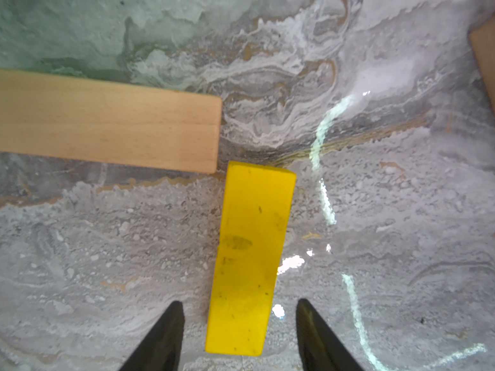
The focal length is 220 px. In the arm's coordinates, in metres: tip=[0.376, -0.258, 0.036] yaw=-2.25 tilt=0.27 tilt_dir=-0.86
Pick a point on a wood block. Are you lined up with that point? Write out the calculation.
Wood block: at (102, 122)
Going straight down, the gripper lands at: (238, 278)
Offset right in the image ≈ -0.053 m
Offset up in the image ≈ 0.075 m
Image right, in the arm's axes = (cos(yaw), sin(yaw)) = (cos(-2.25), sin(-2.25)) = (-0.628, -0.778)
Image up, in the arm's axes = (-sin(yaw), cos(yaw)) = (0.778, -0.628)
Move = offset right × image right + offset up × image up = -0.053 × (-0.628, -0.778) + 0.075 × (0.778, -0.628) = (0.092, -0.006) m
New position = tip + move = (0.376, -0.258) + (0.092, -0.006) = (0.468, -0.264) m
Distance to move = √(0.092² + (-0.006)²) = 0.092 m
Lined up (within 0.02 m)? 0.092 ≥ 0.02, so no
